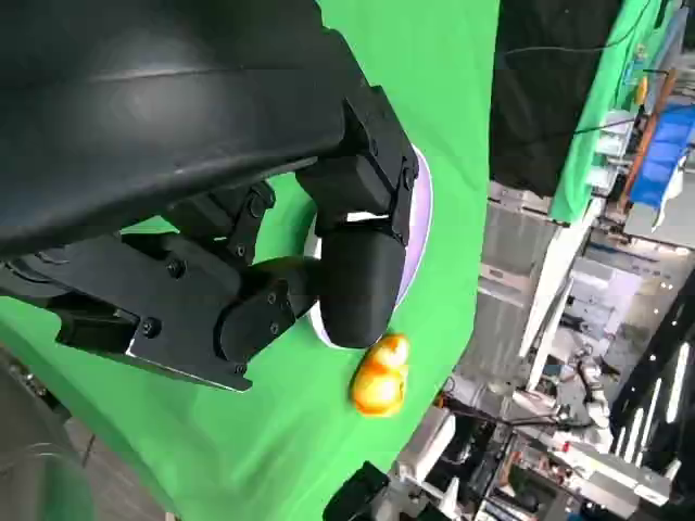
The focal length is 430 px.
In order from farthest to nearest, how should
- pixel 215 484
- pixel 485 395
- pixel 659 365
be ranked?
pixel 659 365
pixel 485 395
pixel 215 484

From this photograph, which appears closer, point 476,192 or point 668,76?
point 476,192

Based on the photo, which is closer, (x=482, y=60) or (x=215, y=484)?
(x=215, y=484)

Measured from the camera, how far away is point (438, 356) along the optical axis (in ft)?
2.52

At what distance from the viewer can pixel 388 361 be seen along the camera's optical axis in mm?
500

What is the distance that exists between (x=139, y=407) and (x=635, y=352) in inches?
185.55

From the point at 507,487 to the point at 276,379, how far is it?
3115 millimetres

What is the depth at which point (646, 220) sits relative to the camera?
1.26m

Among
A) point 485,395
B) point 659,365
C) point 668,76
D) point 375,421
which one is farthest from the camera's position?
point 659,365

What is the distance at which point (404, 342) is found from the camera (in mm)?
526

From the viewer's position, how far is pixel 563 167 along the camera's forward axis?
1.04m

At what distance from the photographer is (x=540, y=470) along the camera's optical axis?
3085 mm

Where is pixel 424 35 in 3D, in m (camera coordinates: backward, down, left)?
(-0.383, -0.206, -0.064)

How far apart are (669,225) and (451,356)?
95.4cm

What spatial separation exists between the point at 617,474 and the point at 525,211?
1933mm

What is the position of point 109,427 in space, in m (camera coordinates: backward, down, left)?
(-0.243, 0.095, 0.140)

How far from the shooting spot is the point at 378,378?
488 mm

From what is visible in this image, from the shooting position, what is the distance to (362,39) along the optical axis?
314 millimetres

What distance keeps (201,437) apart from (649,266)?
4806mm

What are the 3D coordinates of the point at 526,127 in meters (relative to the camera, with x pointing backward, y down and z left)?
(-1.024, -0.326, -0.415)

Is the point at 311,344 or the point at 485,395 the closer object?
the point at 311,344

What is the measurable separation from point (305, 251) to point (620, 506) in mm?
3935

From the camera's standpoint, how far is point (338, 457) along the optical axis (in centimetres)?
53.7
